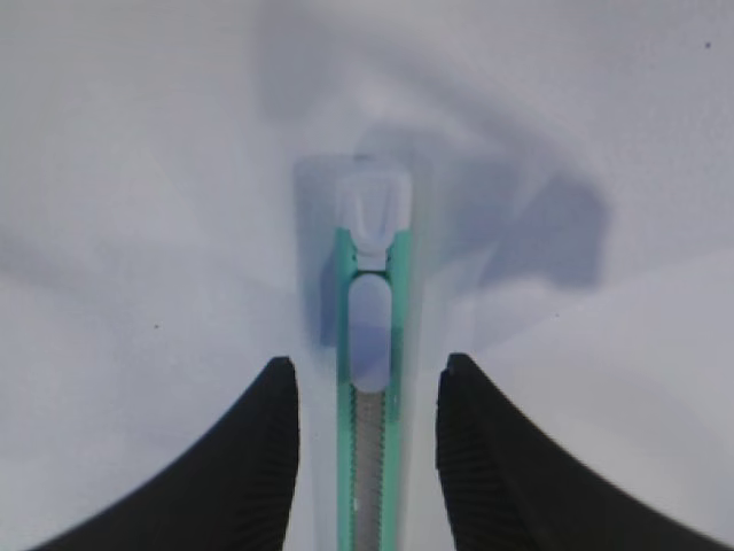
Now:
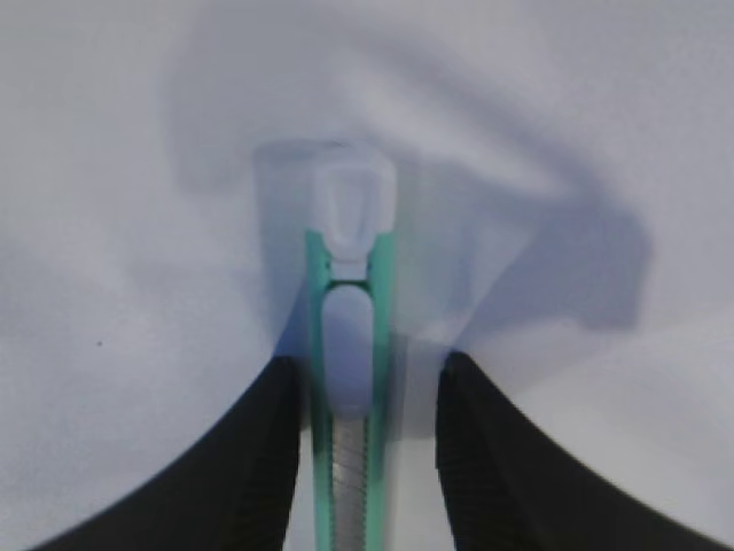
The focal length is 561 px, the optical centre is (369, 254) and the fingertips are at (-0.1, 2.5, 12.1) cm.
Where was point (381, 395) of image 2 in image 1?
[397, 373]
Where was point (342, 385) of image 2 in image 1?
[364, 360]
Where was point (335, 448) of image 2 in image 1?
[356, 419]
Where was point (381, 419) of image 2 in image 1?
[396, 390]
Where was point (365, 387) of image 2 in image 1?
[383, 362]
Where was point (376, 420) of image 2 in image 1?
[392, 391]
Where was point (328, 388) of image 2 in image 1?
[352, 363]
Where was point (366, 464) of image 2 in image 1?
[383, 436]
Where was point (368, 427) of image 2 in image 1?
[385, 399]
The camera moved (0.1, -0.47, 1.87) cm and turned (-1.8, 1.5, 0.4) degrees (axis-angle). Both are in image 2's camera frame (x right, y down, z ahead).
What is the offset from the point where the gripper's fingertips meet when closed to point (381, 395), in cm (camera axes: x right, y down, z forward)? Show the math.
In image 1: (397, 373)
Lens distortion: small
Corrected for the turn = (397, 373) rotated by (1.8, -1.5, -0.4) degrees = (383, 354)
Disparity in y = 354 - 395 = -41 px
Pixels from centre = 354 - 254 = 100 px
Depth = (focal length * move down - pixels from centre * move ahead) / disparity = (561 * (-0.47) - 100 * 1.87) / (-41) = (-263.67 - 187) / (-41) = -450.67 / (-41) = 11.0 cm
Right of the camera = (x - centre x) * depth / focal length = (381 - 369) * 11.0 / 561 = 0.2 cm
Down from the camera = (y - centre y) * depth / focal length = (395 - 254) * 11.0 / 561 = 2.8 cm
Offset = (right, down, depth) - fingertips = (0.2, 2.8, 11.0) - (-0.1, 2.5, 12.1) = (0.3, 0.3, -1.1) cm
If I closed now, would that point be between the fingertips? yes
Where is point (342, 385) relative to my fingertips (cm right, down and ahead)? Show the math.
In image 1: (364, 360)
Lens distortion: small
Corrected for the turn = (364, 360) rotated by (1.8, -1.5, -0.4) degrees = (350, 342)
Disparity in y = 342 - 385 = -43 px
Pixels from centre = 342 - 254 = 88 px
Depth = (focal length * move down - pixels from centre * move ahead) / disparity = (561 * (-0.47) - 88 * 1.87) / (-43) = (-263.67 - 164.56) / (-43) = -428.23 / (-43) = 10.0 cm
Right of the camera = (x - centre x) * depth / focal length = (342 - 369) * 10.0 / 561 = -0.5 cm
Down from the camera = (y - centre y) * depth / focal length = (385 - 254) * 10.0 / 561 = 2.3 cm
Offset = (right, down, depth) - fingertips = (-0.5, 2.3, 10.0) - (-0.1, 2.5, 12.1) = (-0.4, -0.2, -2.1) cm
If I closed now, would that point be between the fingertips? maybe
